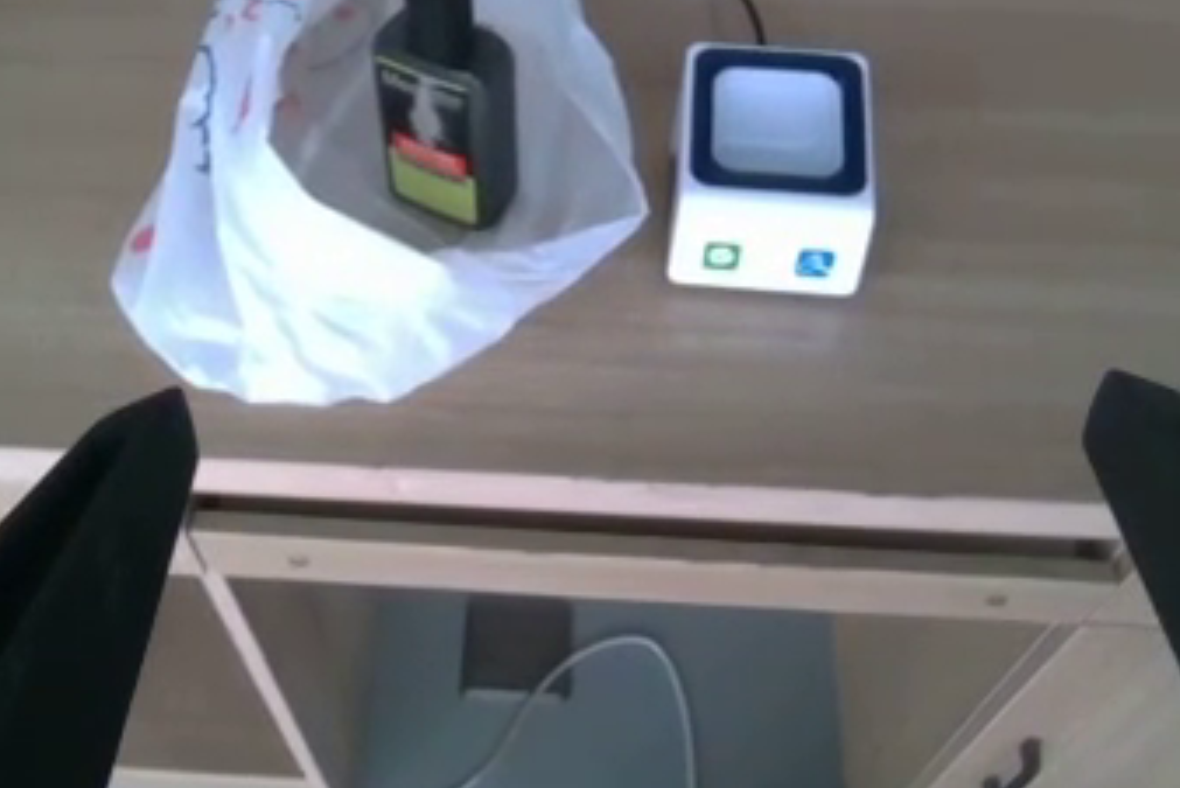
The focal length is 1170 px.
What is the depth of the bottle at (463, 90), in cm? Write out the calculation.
Actual size ≈ 6.6 cm
Edge pixels: (376, 95), (512, 88)
Apparent size = sqrt((512 - 376)^2 + (95 - 88)^2) = 136 px
Distance from the camera = focal length * actual size / apparent size = 1170 * 6.6 / 136 = 56.8 cm
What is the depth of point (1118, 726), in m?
0.772
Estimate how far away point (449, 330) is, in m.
0.491
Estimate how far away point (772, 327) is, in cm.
57.1
